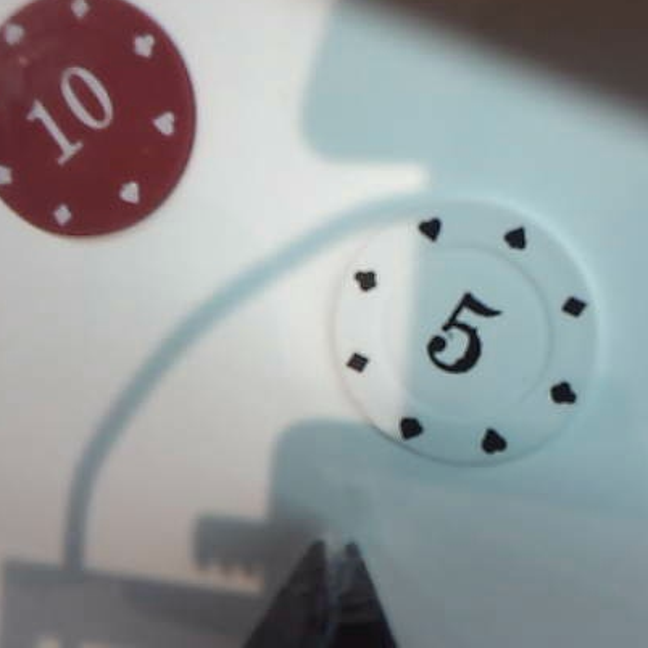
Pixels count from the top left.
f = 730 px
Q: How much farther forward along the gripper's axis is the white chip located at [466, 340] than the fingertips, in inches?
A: Approx. 0.9 inches.
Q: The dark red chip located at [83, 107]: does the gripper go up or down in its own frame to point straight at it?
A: Move the gripper up.
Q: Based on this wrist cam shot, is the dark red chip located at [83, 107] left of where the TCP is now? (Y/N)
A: Y
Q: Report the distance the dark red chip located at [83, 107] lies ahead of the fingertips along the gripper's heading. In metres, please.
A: 0.048 metres along the approach axis.
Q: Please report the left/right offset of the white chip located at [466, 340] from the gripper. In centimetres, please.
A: About 1.8 centimetres to the right, I think.
